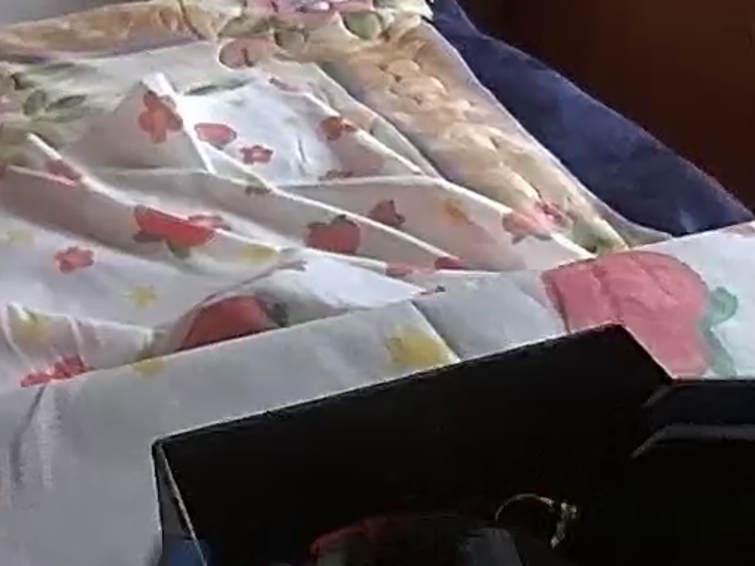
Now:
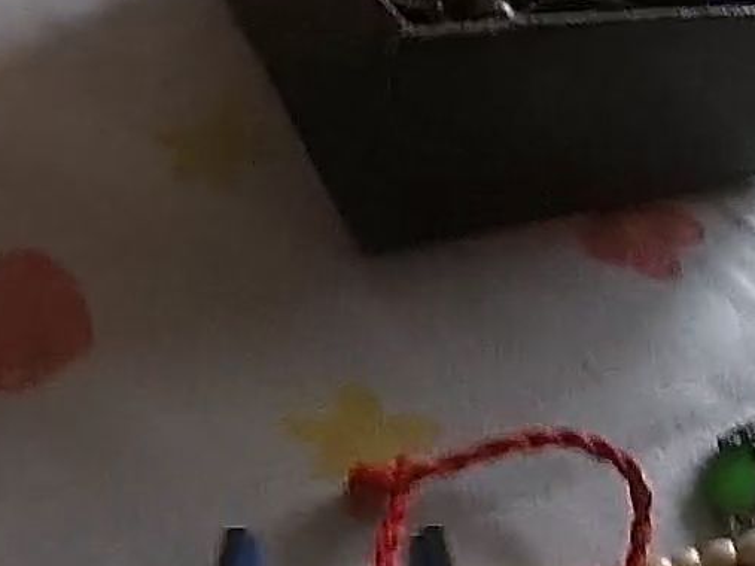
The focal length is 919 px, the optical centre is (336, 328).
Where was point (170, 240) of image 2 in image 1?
out of view
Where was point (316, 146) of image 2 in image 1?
out of view
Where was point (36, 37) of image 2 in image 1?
out of view
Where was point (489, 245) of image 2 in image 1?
out of view
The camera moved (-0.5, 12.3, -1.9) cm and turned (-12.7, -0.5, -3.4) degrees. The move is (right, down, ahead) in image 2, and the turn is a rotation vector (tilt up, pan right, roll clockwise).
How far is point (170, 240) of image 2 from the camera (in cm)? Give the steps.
Same point in image 1: out of view, so can't triangulate
Depth by eye: about 18.8 cm
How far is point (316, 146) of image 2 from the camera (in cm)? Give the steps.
Same point in image 1: out of view, so can't triangulate
Depth by eye: about 20.0 cm
